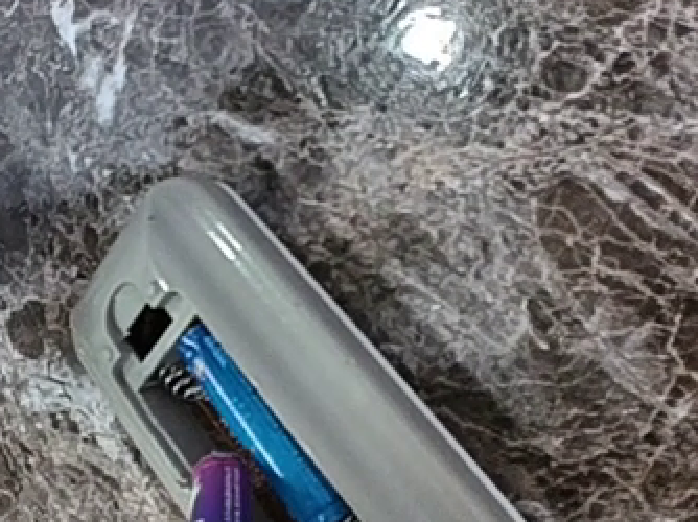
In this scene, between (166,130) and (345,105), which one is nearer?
(345,105)

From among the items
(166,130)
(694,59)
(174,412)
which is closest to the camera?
(694,59)

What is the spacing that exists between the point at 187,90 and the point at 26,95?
58 mm

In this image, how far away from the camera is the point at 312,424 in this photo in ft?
0.364

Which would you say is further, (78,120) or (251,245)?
(78,120)

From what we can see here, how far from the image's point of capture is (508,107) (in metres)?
0.118

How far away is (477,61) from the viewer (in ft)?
0.396

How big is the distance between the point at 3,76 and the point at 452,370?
0.148m

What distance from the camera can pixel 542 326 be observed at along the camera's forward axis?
115mm

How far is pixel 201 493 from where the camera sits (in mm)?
107

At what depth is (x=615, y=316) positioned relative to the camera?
110 millimetres

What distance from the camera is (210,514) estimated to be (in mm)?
103

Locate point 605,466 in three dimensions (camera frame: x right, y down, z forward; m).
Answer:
(0.043, 0.033, 0.109)

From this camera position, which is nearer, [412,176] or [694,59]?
[694,59]

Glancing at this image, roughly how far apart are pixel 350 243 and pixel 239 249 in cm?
2.1

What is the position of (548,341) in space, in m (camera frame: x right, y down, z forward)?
(0.033, 0.013, 0.114)

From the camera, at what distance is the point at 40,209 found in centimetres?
17.1

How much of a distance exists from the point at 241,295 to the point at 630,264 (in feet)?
0.210

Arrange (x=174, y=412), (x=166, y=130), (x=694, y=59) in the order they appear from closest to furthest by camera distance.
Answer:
(x=694, y=59) < (x=174, y=412) < (x=166, y=130)

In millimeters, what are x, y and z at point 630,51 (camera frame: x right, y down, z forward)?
(47, -34, 109)

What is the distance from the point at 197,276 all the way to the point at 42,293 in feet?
0.233

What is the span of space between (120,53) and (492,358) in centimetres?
11.0

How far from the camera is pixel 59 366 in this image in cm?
16.7
